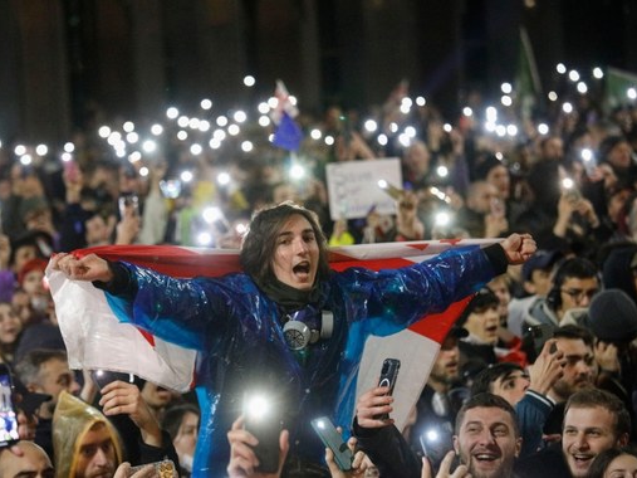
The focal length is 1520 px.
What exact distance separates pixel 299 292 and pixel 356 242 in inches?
238

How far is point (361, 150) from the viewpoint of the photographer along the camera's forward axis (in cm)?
1371

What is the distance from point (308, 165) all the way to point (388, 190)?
3275 mm

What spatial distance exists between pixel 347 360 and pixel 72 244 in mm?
6750

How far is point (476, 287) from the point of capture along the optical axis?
5907mm

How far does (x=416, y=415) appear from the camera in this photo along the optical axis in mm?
7039

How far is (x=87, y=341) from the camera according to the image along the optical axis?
567cm

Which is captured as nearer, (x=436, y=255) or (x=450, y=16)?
(x=436, y=255)

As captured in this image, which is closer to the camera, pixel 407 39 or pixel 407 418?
pixel 407 418

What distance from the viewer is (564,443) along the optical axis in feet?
19.2

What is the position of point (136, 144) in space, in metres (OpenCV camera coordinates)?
(-2.29, -1.19, 19.09)

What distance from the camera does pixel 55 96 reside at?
2548cm

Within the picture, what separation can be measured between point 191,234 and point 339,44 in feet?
54.5

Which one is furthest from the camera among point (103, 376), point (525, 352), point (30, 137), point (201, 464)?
point (30, 137)

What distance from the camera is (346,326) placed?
5505 mm

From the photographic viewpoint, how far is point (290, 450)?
529cm

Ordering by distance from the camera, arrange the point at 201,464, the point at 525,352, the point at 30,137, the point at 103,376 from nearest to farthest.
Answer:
1. the point at 201,464
2. the point at 103,376
3. the point at 525,352
4. the point at 30,137

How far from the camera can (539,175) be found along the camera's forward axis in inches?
524

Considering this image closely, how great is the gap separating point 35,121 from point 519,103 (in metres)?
8.95

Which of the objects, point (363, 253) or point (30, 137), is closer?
point (363, 253)

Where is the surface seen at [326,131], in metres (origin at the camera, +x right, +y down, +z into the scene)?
(0.09, -1.24, 17.52)

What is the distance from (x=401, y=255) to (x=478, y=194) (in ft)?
18.9

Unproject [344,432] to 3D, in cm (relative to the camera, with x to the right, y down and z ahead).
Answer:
(10, 71, 560)
